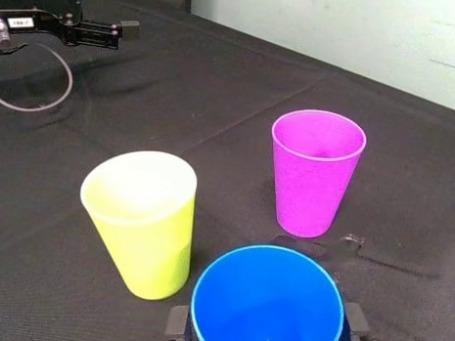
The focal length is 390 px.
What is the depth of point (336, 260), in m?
0.285
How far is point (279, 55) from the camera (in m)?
0.578
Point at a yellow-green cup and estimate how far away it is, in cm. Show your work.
Pixel: (137, 196)
Endpoints: (121, 155), (187, 278)
Size in pixels = √((187 - 121)² + (278 - 155)²) = 140 px
Real size ≈ 8.9 cm
Distance from the camera = focal length × real size / size in pixels = 390 × 8.9 / 140 = 24.8 cm
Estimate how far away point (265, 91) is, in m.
0.489
